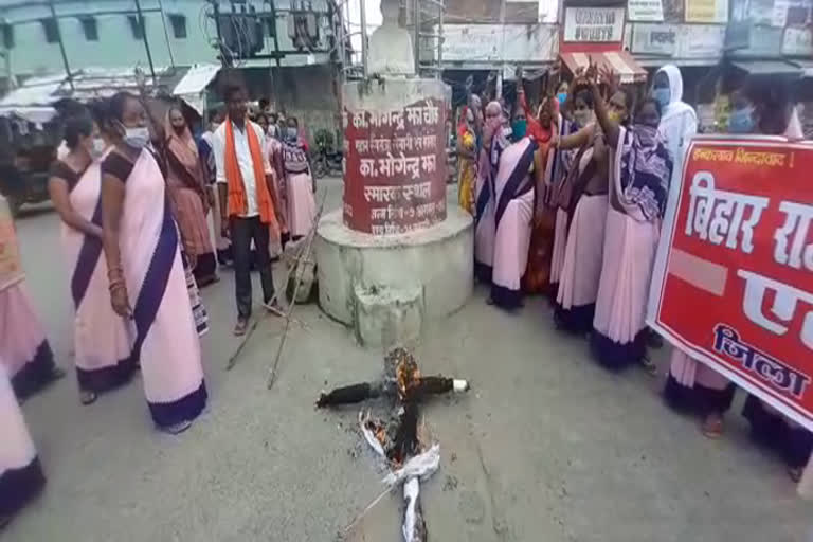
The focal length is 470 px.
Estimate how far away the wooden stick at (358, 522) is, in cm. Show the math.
Opposite edges: (395, 484), (340, 541)
True size ≈ 37.8 cm
Apparent size = sqrt((395 - 340)^2 + (541 - 484)^2) = 79 px
Depth = focal length * true size / apparent size = 470 * 37.8 / 79 = 224.9 cm
